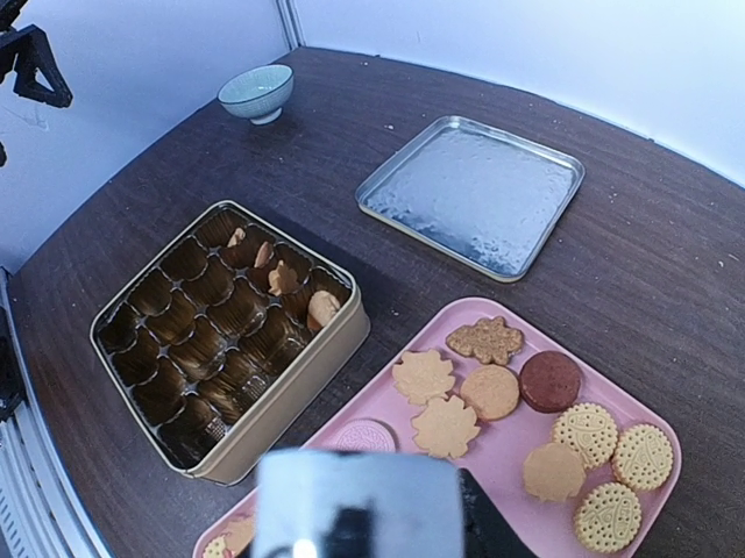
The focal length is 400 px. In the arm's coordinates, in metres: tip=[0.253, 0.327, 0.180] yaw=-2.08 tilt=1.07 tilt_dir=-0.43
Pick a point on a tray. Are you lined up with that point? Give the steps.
Tray: pixel (472, 188)
Spot straight below the gripper: (423, 515)
Error right in the image ≈ 0.069 m
Error up in the image ≈ 0.288 m
Image right, in the arm's axes = (cos(yaw), sin(yaw)) = (cos(-2.08), sin(-2.08)) = (-0.487, -0.873)
Image up, in the arm's axes = (-sin(yaw), cos(yaw)) = (0.873, -0.487)
Move = error right × image right + error up × image up = 0.069 × (-0.487, -0.873) + 0.288 × (0.873, -0.487) = (0.218, -0.200) m
Goal = tip + move = (0.253, 0.327) + (0.218, -0.200) = (0.471, 0.127) m
Distance to move = √(0.218² + (-0.200)²) = 0.296 m
Lined up (within 0.02 m)? 0.296 ≥ 0.02, so no
